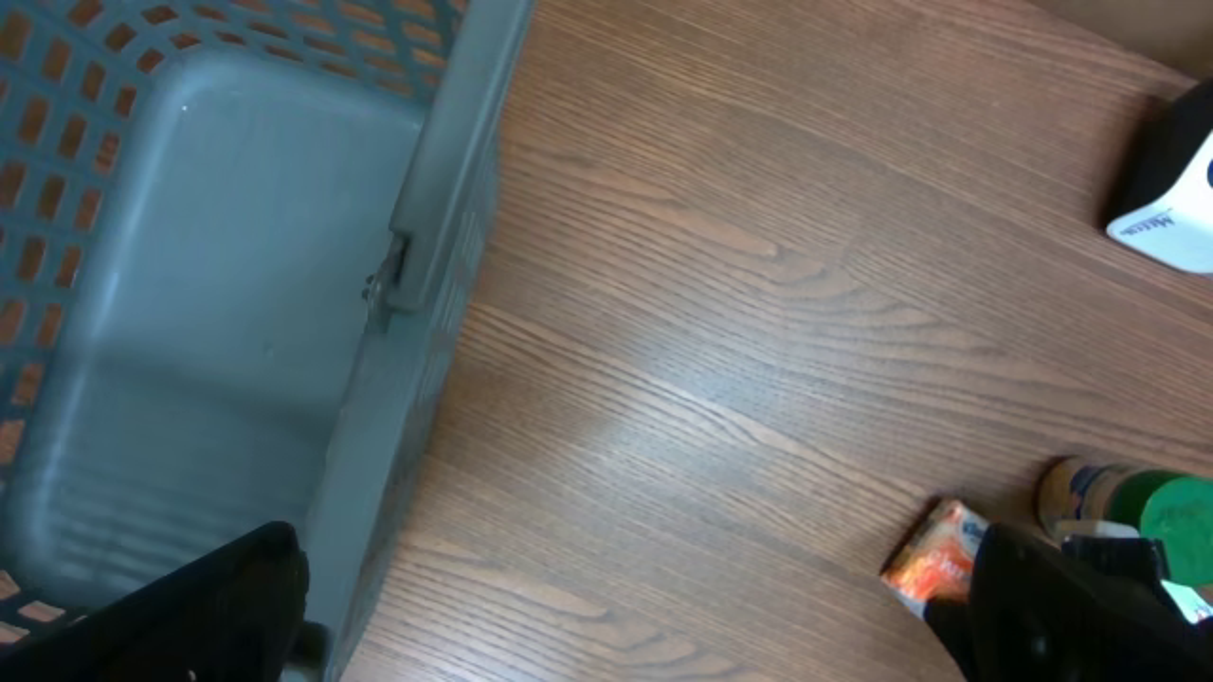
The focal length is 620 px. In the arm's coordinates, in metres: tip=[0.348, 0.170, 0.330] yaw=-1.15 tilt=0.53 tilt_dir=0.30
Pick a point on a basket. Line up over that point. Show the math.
Basket: pixel (251, 139)
Spot straight below the gripper: (572, 422)
Error right in the picture ≈ -0.218 m
Error up in the picture ≈ 0.187 m
Picture right, in the arm's axes = (cos(yaw), sin(yaw)) = (cos(-1.15), sin(-1.15)) = (0.408, -0.913)
Picture up, in the arm's axes = (-sin(yaw), cos(yaw)) = (0.913, 0.408)
Move = error right × picture right + error up × picture up = -0.218 × (0.408, -0.913) + 0.187 × (0.913, 0.408) = (0.082, 0.275) m
New position = tip + move = (0.348, 0.170) + (0.082, 0.275) = (0.430, 0.445) m
Length of the move = √(0.082² + 0.275²) = 0.287 m
Lined up before moving (within 0.02 m)? 0.287 ≥ 0.02, so no
